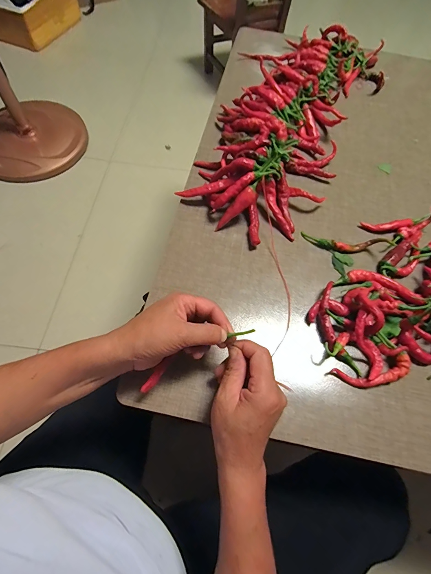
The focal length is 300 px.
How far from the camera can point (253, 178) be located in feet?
1.391

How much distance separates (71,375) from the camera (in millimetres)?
280

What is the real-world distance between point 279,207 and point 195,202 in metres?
0.128

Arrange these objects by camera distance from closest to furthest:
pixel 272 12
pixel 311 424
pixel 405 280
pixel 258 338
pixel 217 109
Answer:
pixel 311 424
pixel 258 338
pixel 405 280
pixel 217 109
pixel 272 12

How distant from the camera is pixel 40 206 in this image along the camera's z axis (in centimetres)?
123.9

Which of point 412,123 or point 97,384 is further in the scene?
point 412,123

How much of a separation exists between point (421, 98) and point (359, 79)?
0.132 meters

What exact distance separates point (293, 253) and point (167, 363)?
24.1 cm

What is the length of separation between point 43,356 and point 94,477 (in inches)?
7.83

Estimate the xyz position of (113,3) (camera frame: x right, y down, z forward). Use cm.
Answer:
(-66.4, -184.4, 198.1)

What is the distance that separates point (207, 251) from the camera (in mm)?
435

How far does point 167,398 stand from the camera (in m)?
0.341

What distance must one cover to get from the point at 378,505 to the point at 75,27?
249.5 cm

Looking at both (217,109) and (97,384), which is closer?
(97,384)

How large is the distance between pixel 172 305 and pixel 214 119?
1.413ft

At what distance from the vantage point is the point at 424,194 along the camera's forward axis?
1.663 feet

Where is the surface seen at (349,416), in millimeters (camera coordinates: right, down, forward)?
(151, 146, 344)

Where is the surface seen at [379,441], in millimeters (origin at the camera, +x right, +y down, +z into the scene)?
(179, 169, 332)

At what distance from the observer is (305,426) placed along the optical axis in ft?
1.100

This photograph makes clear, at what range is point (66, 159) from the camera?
123.5 cm

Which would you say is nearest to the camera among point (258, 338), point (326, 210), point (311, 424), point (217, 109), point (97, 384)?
point (97, 384)

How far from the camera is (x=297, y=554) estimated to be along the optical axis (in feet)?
1.369
